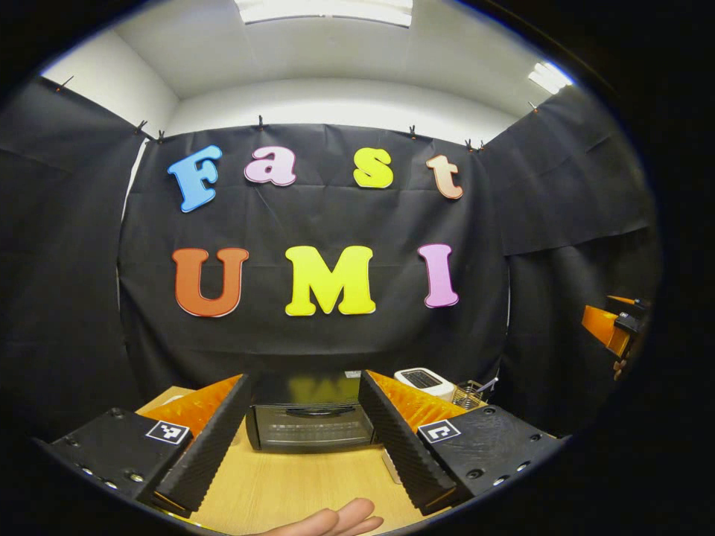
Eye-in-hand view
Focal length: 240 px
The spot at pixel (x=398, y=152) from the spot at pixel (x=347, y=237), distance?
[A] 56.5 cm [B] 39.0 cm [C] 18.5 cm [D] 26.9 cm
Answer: [A] 56.5 cm
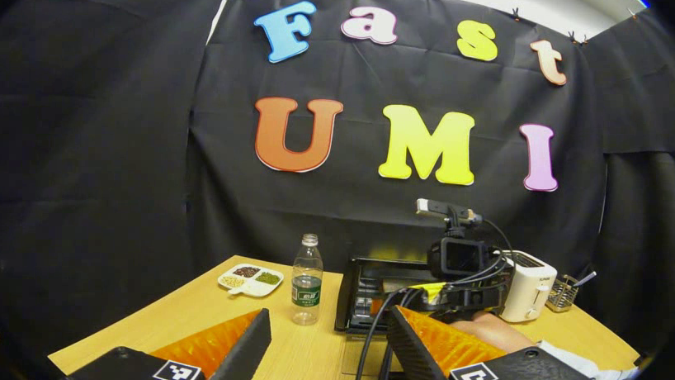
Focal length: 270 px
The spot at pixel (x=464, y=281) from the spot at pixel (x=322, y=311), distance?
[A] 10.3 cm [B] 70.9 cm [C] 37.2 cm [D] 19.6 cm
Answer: [C] 37.2 cm
